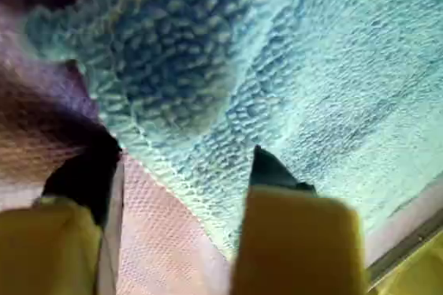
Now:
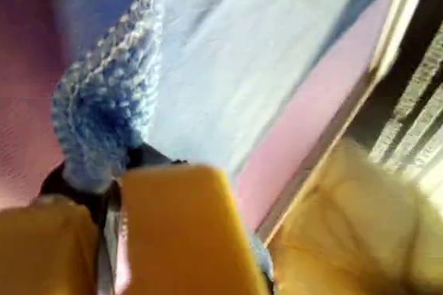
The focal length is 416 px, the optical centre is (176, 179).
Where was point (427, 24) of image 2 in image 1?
out of view
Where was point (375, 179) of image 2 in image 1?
out of view
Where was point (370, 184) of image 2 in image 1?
out of view
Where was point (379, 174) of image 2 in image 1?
out of view
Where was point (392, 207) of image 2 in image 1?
out of view
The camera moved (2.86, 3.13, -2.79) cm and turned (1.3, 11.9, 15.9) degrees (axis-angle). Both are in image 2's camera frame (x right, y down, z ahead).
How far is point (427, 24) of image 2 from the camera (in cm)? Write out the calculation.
In image 1: out of view, so can't triangulate
Depth: about 59.9 cm
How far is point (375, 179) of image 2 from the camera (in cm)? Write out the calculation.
In image 1: out of view, so can't triangulate
Depth: about 78.9 cm
